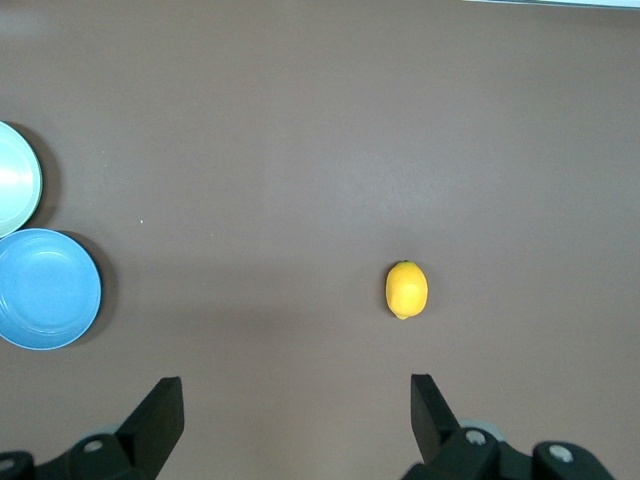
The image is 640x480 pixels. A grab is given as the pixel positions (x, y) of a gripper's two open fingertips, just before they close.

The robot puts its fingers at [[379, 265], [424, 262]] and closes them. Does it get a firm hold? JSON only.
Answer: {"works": false, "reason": "slips"}

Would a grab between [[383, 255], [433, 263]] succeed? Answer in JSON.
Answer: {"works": false, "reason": "slips"}

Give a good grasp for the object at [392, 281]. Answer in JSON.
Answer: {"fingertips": [[380, 288], [429, 289]]}

